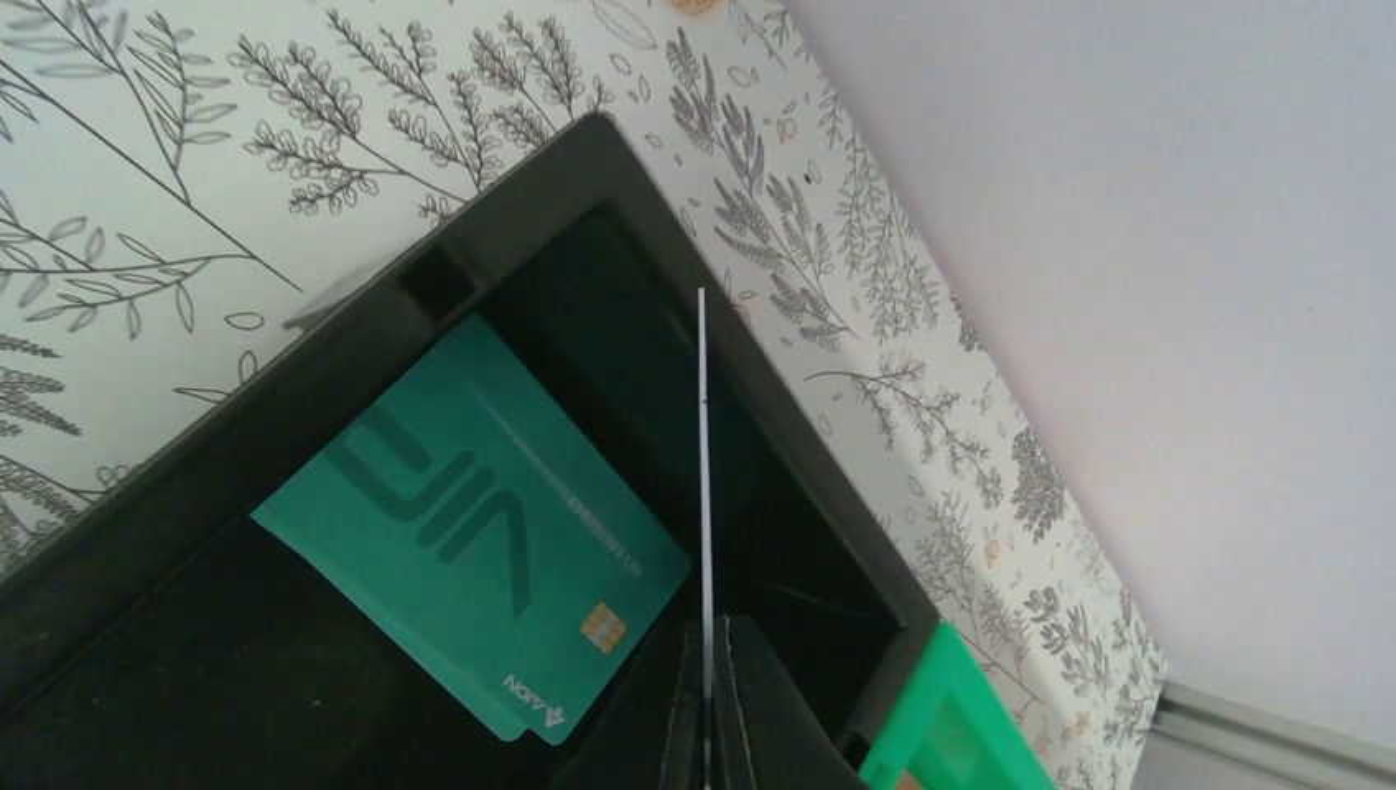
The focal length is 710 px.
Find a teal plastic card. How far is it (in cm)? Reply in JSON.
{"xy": [463, 514], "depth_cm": 14.8}
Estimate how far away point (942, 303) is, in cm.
27.8
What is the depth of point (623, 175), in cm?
9.9
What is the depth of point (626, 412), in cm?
14.0
